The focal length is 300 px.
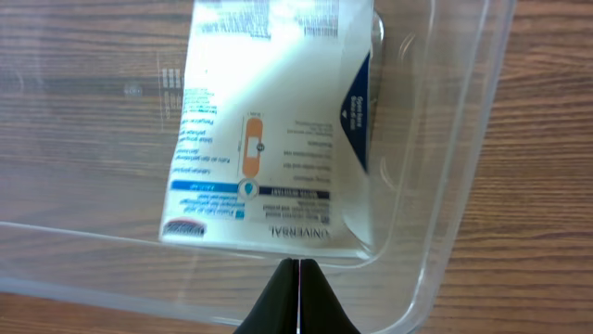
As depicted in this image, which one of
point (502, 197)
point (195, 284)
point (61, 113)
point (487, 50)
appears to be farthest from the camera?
point (195, 284)

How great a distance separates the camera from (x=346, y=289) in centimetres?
21.4

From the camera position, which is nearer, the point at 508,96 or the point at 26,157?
the point at 508,96

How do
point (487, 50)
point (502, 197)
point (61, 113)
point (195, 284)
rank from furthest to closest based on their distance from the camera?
point (195, 284) → point (61, 113) → point (502, 197) → point (487, 50)

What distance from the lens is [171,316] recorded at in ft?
0.812

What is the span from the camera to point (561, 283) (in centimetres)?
19.3

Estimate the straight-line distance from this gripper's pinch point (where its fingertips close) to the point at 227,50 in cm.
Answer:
12.3

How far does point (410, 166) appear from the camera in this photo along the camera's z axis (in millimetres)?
182

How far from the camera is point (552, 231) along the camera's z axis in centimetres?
18.3

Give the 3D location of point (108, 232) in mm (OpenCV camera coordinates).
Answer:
(-141, 51, 228)

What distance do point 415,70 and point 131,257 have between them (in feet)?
0.787

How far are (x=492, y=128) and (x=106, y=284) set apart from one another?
302 mm

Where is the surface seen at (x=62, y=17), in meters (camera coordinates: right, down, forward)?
(-0.140, -0.090, 0.180)

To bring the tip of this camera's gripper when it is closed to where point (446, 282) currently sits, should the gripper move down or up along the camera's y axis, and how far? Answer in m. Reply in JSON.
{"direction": "down", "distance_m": 0.045}

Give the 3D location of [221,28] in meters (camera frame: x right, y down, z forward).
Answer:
(-0.039, -0.074, 0.162)

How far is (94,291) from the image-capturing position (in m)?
0.250

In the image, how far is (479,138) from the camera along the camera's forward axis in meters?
0.171

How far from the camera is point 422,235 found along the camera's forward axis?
0.640ft

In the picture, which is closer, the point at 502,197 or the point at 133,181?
the point at 502,197

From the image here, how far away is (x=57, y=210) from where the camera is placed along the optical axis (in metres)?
0.227

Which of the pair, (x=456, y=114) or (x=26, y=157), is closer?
(x=456, y=114)

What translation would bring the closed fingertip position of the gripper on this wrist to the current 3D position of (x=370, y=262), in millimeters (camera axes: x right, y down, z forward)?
(52, 31, 110)

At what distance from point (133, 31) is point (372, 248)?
0.658 feet

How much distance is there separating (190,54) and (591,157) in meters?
0.232

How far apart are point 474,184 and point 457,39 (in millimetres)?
84

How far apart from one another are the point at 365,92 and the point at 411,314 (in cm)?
16.2

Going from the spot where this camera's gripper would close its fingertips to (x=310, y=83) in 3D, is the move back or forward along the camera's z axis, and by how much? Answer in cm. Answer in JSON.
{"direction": "forward", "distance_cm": 6.6}
